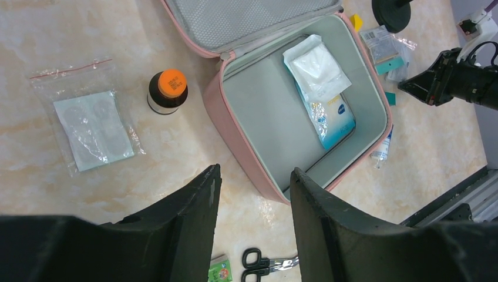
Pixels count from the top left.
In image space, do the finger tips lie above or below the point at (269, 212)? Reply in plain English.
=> In the shot, the finger tips are above the point at (269, 212).
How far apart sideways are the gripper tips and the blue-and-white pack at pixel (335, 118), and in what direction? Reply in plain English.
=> 149 mm to the right, approximately.
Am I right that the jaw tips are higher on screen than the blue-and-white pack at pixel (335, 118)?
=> No.
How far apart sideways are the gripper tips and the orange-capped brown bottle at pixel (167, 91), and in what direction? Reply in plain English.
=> 91 mm to the left, approximately.
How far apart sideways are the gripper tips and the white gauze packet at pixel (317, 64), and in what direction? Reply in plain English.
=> 107 mm to the right, approximately.
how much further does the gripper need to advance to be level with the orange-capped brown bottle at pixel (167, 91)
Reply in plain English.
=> The orange-capped brown bottle at pixel (167, 91) is 132 mm ahead.
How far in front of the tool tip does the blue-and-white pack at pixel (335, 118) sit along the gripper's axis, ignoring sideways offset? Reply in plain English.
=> 246 mm ahead.
